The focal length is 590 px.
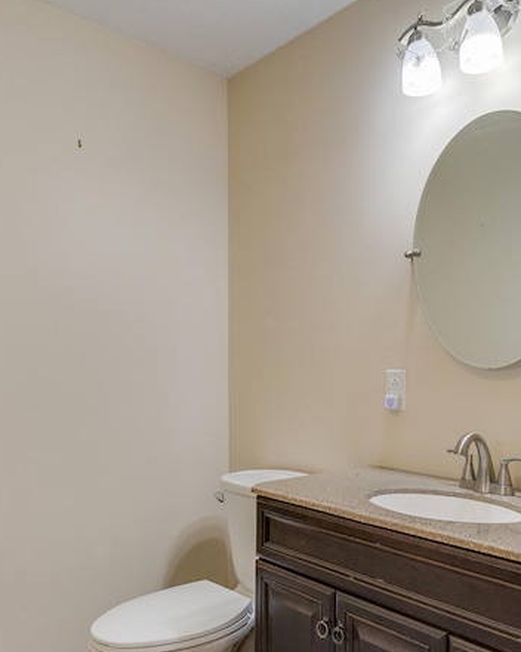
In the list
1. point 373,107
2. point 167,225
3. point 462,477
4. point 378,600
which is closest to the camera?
point 378,600

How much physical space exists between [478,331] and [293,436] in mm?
853

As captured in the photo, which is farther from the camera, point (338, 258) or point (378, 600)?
point (338, 258)

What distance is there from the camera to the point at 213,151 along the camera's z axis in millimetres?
2533

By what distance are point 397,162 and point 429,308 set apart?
1.58 ft

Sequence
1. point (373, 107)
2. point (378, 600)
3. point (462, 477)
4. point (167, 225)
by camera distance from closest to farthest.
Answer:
1. point (378, 600)
2. point (462, 477)
3. point (373, 107)
4. point (167, 225)

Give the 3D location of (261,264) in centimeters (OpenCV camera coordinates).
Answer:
(1, -23, 237)

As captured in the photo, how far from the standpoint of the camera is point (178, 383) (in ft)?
7.77

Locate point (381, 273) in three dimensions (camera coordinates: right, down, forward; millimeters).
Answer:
(391, -162, 1877)

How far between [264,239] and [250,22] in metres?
0.74

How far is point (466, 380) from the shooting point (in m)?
1.61

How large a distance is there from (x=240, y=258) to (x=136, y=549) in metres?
1.22

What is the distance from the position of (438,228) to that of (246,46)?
1133mm

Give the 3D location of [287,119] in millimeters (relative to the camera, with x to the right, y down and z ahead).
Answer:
(112, -761, 2278)

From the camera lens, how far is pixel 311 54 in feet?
7.19

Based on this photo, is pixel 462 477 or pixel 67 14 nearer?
pixel 462 477

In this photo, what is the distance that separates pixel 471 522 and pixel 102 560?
140cm

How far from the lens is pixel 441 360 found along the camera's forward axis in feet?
5.51

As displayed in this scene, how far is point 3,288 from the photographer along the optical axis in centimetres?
199

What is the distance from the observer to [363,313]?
1.93 meters

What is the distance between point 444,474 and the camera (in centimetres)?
163

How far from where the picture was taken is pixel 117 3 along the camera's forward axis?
2120mm

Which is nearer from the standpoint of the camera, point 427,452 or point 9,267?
point 427,452
